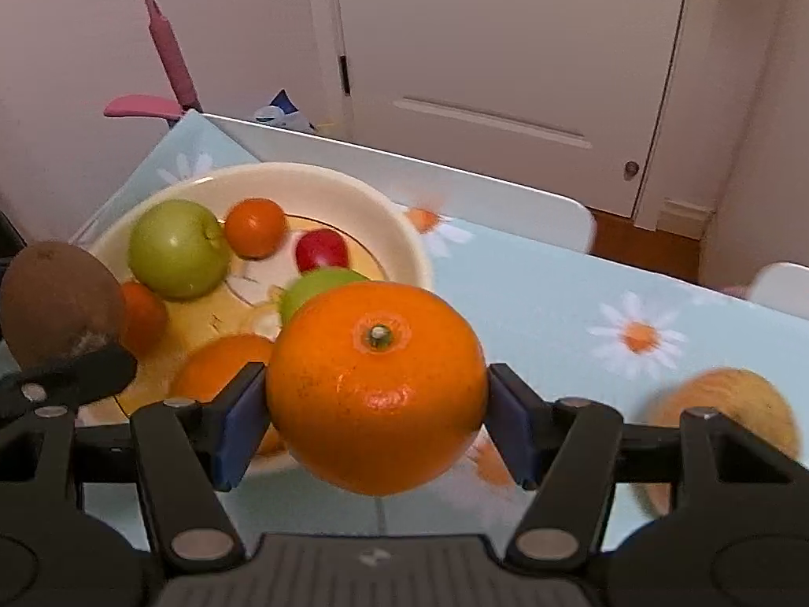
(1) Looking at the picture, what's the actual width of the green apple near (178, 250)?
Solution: Around 5.7 centimetres across.
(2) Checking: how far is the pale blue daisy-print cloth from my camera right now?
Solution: The pale blue daisy-print cloth sits about 30.7 centimetres away.
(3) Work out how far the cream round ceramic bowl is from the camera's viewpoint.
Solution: Roughly 34.8 centimetres.
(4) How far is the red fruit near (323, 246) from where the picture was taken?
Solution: Somewhere near 31.2 centimetres.
